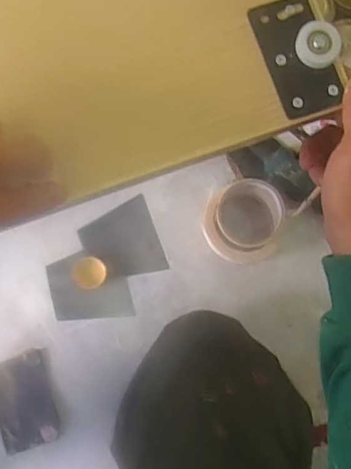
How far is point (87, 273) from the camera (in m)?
0.641
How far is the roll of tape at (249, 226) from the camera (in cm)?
65.6
